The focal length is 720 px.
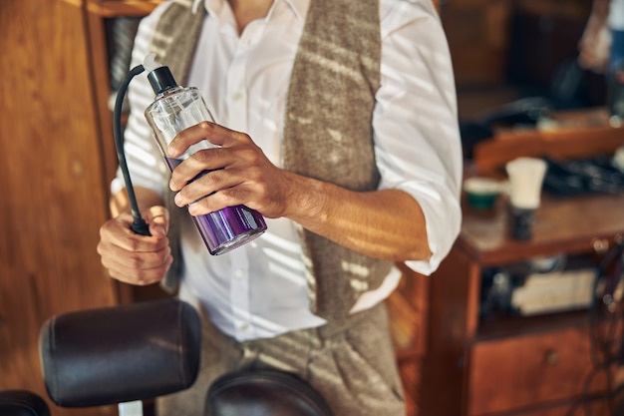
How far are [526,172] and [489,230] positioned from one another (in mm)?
192

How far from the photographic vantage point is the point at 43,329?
3.88 ft

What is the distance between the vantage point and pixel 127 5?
66.5 inches

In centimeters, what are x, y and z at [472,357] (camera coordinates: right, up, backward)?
(43, -40, -195)

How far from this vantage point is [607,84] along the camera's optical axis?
102 inches

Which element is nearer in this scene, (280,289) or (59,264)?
(280,289)

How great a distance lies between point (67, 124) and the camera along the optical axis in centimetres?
171

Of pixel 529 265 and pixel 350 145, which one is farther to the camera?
pixel 529 265

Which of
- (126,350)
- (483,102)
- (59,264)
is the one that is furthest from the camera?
(483,102)

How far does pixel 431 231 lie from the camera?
113 cm

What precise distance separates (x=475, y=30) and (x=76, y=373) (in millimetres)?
4385

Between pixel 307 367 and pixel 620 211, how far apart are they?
119 centimetres

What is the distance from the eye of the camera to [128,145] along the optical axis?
1.32 m

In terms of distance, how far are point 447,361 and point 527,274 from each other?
0.34 metres

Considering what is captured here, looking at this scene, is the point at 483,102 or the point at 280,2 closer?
the point at 280,2

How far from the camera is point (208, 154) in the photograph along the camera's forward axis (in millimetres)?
822

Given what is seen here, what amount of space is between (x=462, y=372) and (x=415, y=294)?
0.86 feet

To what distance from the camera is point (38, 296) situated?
182 cm

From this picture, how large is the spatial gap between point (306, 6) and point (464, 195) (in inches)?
43.8

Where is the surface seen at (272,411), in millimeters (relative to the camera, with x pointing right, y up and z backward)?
(-62, -321, -1143)

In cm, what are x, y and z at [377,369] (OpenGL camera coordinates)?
(12, -30, -133)

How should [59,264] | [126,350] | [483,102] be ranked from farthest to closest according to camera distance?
[483,102] > [59,264] > [126,350]

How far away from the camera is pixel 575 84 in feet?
9.92
